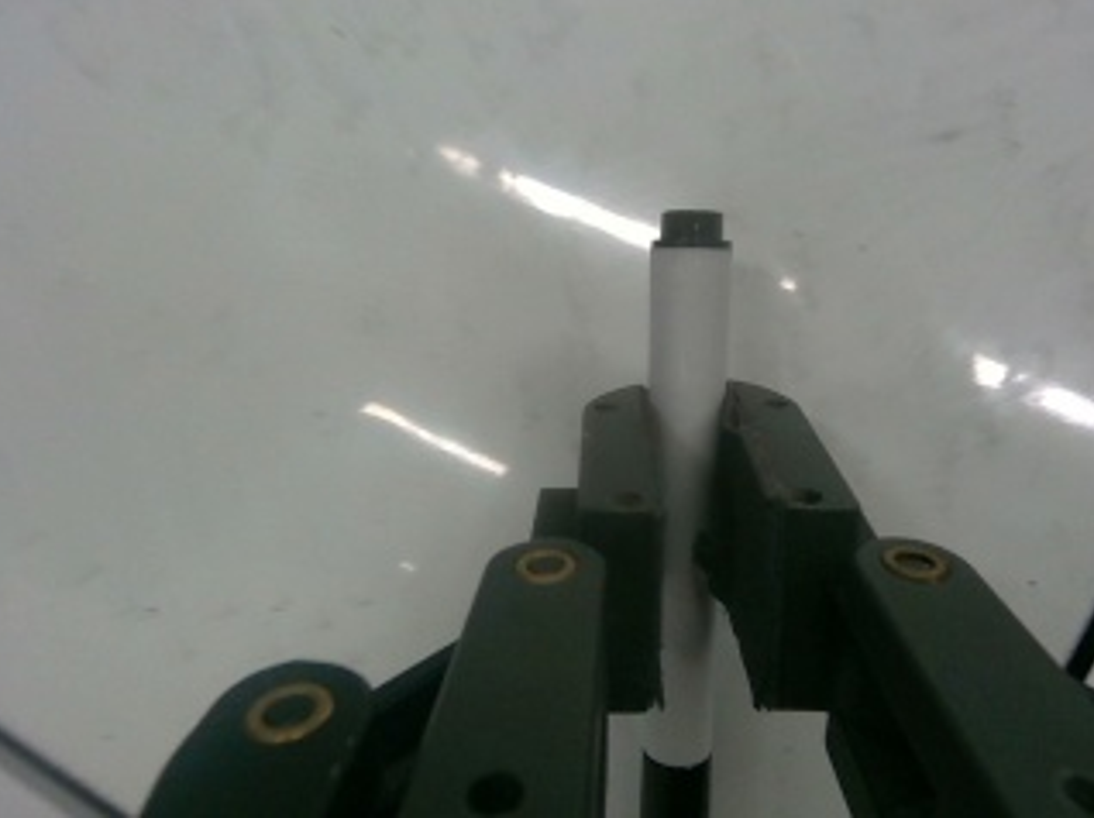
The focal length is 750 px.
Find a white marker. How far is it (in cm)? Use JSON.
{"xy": [689, 321], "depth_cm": 9.2}
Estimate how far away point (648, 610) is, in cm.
7.5
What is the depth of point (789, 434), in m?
0.087
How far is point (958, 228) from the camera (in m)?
0.110
